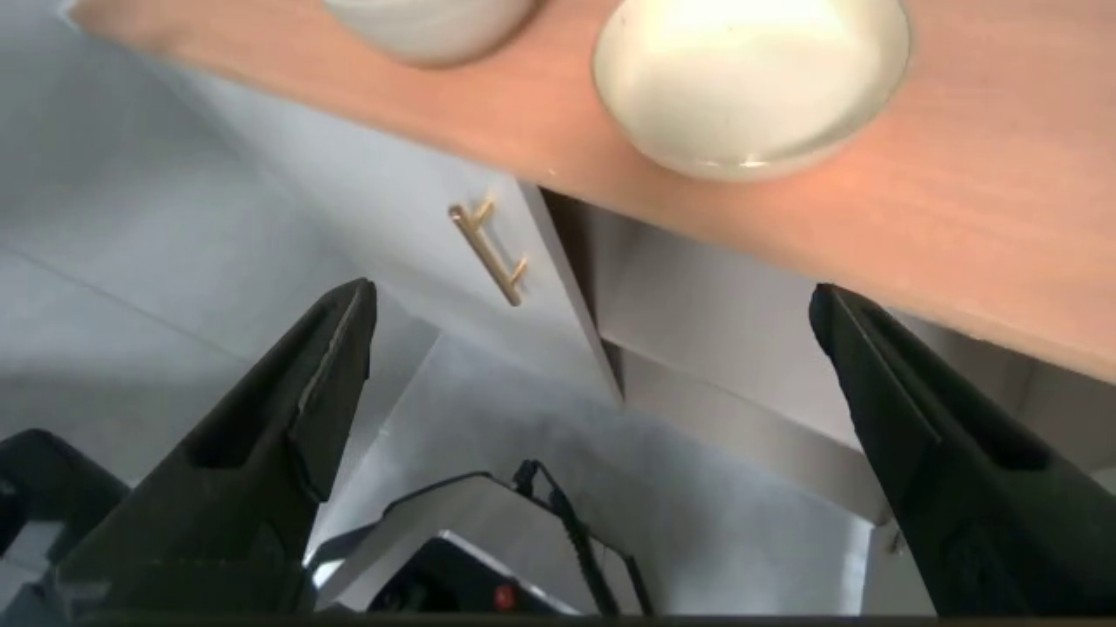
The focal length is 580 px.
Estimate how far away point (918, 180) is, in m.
0.261
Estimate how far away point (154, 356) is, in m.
0.653
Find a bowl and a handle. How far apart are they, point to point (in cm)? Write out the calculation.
Bowl: at (741, 80), depth ≈ 30.2 cm
Handle: at (466, 220), depth ≈ 41.6 cm
Offset across the image ≈ 17.2 cm
Depth offset = 41.6 - 30.2 = 11.4 cm
Straight-line distance = √(offset across the image² + depth offset²) = √(17.2² + 11.4²) = 20.6 cm
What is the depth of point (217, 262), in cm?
67.1
